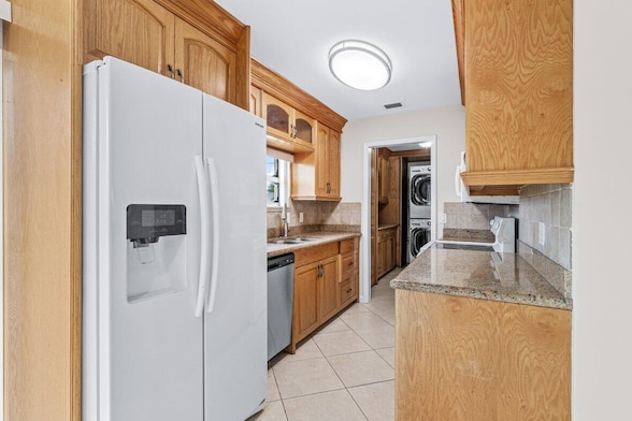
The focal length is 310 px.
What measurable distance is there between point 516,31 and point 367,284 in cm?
337

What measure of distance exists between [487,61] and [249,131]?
1152 mm

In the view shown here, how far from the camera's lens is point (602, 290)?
63 cm

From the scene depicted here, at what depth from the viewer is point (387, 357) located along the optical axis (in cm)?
258

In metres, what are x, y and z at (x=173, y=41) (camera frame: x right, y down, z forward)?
(-0.75, -0.89, 1.61)

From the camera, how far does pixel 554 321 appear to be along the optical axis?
101cm

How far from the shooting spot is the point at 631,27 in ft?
1.47

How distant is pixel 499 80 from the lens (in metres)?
1.08

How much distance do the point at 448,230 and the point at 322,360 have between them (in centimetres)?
204

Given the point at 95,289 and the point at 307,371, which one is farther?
the point at 307,371

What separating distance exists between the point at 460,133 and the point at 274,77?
2159 millimetres

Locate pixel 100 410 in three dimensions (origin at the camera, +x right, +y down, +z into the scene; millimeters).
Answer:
(-760, 706, 1075)

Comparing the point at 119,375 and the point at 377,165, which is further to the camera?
the point at 377,165

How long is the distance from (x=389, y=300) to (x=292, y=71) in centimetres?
307

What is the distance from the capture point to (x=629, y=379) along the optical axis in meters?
0.45

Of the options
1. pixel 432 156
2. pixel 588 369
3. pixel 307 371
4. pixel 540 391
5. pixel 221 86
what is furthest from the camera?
pixel 432 156

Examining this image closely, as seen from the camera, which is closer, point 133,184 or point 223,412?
point 133,184

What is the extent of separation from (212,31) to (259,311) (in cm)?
170

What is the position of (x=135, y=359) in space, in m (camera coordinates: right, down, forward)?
(-0.67, 0.55, 1.14)

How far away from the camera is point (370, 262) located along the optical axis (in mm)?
4108

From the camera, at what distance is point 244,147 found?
1663mm

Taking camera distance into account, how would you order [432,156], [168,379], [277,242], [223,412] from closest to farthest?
[168,379]
[223,412]
[277,242]
[432,156]

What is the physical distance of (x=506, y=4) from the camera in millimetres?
1055
